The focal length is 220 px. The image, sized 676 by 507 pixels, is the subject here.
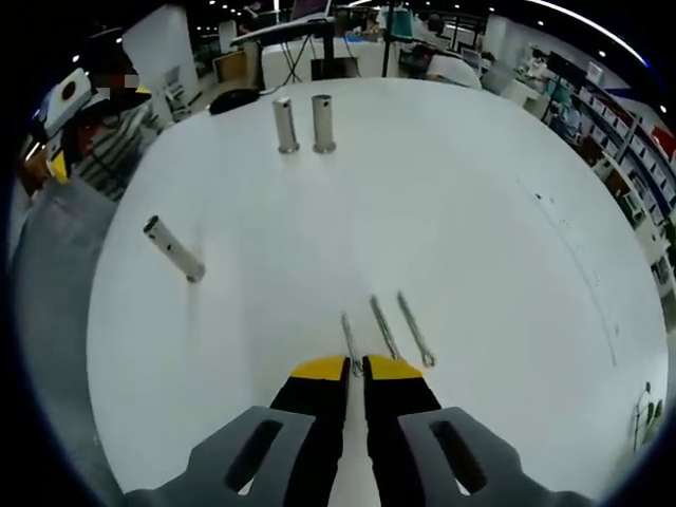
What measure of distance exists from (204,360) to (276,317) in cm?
6.1

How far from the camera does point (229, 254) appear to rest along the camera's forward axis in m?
0.157

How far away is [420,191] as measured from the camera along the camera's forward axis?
196 mm

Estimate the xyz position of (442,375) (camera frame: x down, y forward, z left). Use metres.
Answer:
(0.072, 0.115, -0.057)

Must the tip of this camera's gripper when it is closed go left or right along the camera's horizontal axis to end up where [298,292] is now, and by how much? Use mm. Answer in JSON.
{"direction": "left", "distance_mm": 37}

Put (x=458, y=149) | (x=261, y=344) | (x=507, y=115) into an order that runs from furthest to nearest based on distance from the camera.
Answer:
(x=507, y=115) > (x=458, y=149) > (x=261, y=344)

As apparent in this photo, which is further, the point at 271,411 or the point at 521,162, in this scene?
the point at 521,162

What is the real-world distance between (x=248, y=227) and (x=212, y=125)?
0.298m

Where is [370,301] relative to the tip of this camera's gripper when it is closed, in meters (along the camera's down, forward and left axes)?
(-0.034, 0.015, -0.009)

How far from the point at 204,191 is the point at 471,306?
26.9 centimetres

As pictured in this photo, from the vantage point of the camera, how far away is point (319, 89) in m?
0.365

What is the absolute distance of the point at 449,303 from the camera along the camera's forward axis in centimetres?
14.0

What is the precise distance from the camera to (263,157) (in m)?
0.223

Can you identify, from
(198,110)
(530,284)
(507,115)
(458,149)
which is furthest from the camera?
(198,110)

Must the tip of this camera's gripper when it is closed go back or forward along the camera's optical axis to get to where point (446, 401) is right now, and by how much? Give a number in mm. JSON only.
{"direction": "back", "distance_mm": 20}

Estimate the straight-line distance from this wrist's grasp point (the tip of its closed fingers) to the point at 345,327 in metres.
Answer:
0.021

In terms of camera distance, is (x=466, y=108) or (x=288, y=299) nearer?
(x=288, y=299)

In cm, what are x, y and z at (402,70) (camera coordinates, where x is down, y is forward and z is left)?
(-169.5, 145.0, -48.4)

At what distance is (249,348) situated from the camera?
0.399 feet

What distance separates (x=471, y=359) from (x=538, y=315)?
80mm

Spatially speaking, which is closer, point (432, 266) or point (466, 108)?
point (432, 266)

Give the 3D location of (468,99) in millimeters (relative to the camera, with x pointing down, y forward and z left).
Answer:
(-404, 406, -305)

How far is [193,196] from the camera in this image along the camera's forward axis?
193 millimetres

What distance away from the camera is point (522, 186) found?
217 millimetres

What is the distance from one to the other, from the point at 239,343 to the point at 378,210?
0.475 feet

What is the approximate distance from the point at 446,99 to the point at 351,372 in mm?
532

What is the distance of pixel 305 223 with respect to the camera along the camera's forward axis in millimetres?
172
